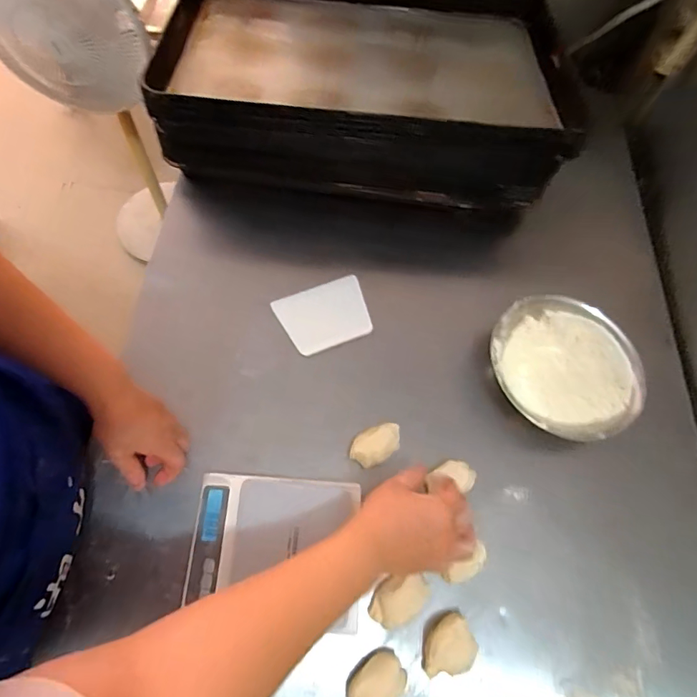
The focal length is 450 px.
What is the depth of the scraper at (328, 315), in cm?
65.0
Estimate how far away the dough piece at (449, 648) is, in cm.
46.9
